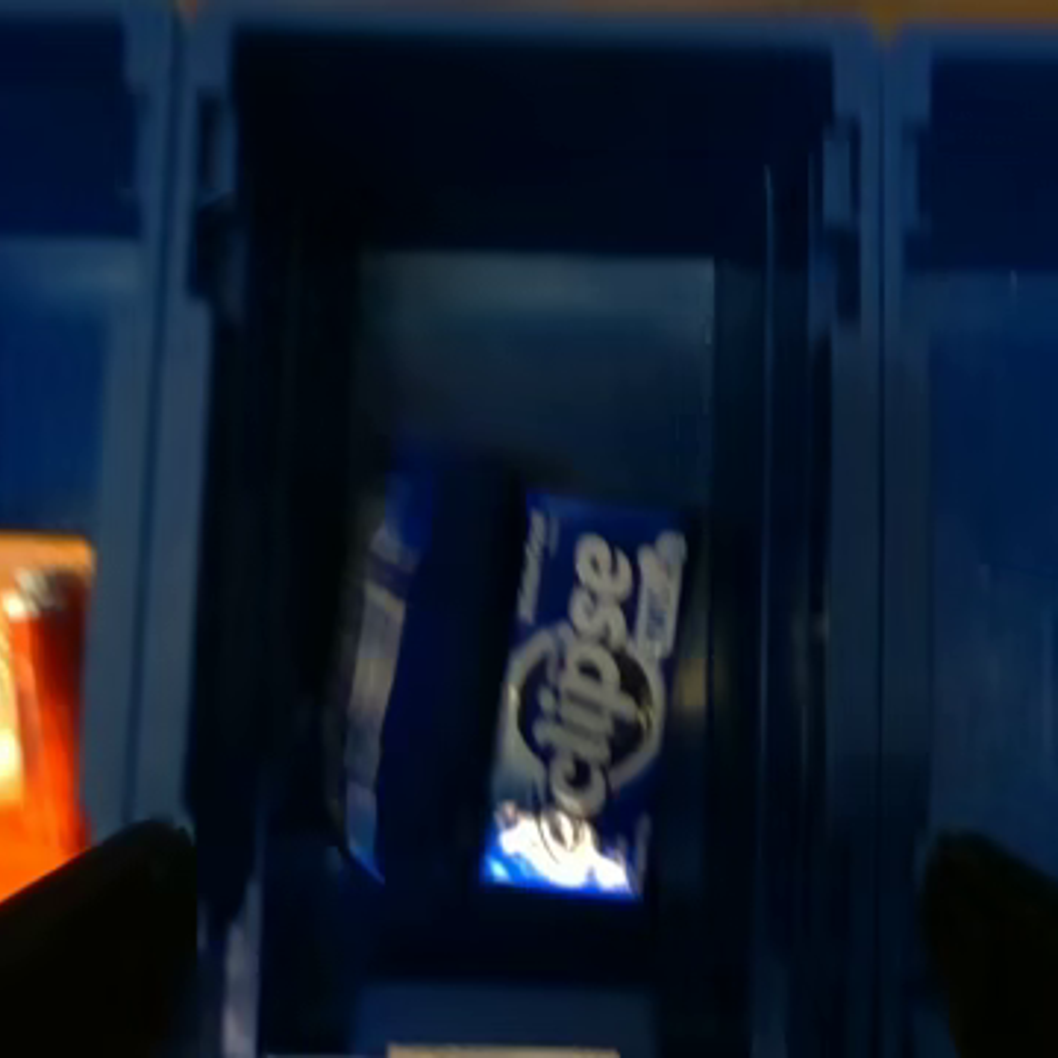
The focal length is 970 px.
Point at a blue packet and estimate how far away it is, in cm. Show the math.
Pixel: (603, 559)
Edge pixels: (559, 892), (609, 507)
Span in the image = sqrt((609 - 559)**2 + (892 - 507)**2) = 388 px
Real span ~ 7.5 cm
Distance from the camera = focal length * real span / span in the image = 970 * 7.5 / 388 = 18.8 cm
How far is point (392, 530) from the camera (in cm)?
19.2
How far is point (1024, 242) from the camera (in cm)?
20.1
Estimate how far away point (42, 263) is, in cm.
20.9
